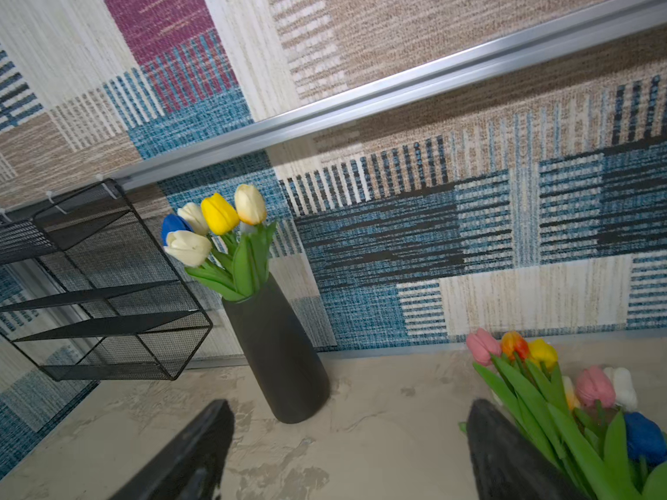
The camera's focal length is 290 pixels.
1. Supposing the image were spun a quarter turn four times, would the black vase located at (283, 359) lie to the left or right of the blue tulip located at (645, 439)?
left
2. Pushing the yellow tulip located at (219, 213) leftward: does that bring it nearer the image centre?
no
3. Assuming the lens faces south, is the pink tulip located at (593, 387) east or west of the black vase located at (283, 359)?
west
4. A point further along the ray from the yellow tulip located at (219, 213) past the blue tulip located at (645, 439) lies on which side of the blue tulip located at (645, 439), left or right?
right
